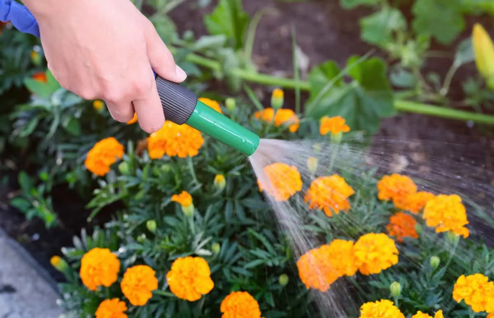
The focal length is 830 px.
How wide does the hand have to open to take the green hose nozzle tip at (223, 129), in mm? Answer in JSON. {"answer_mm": 23}
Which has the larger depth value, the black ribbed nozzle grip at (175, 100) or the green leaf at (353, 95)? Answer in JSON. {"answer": "green leaf"}
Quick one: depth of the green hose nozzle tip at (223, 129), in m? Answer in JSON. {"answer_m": 0.785}
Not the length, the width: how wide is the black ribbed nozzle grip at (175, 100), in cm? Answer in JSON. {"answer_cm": 3.0}
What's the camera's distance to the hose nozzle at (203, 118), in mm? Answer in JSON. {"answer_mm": 774}
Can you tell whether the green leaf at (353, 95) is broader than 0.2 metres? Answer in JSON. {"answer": false}
